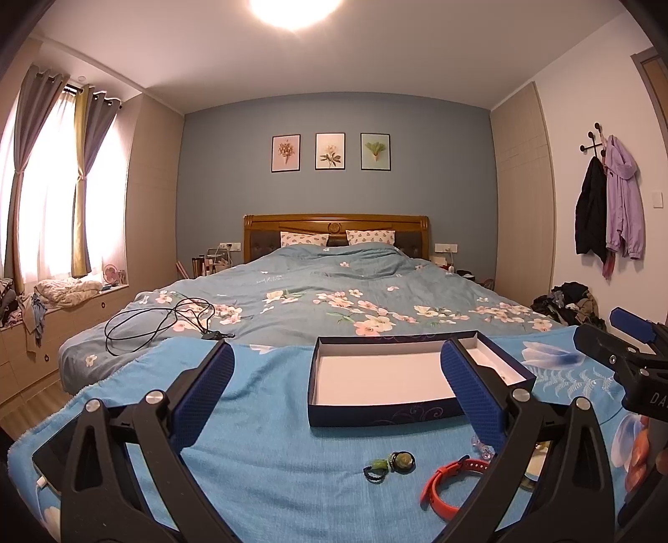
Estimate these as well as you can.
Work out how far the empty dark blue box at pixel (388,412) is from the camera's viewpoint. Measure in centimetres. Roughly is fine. 24 centimetres
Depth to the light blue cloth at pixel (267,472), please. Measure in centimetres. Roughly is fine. 17 centimetres
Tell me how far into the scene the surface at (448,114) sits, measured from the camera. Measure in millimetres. 2251 millimetres
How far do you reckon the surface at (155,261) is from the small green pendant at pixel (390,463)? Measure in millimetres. 2827 millimetres
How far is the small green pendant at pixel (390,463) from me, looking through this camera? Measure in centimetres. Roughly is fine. 18 centimetres
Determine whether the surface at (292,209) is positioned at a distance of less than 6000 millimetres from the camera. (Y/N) Y
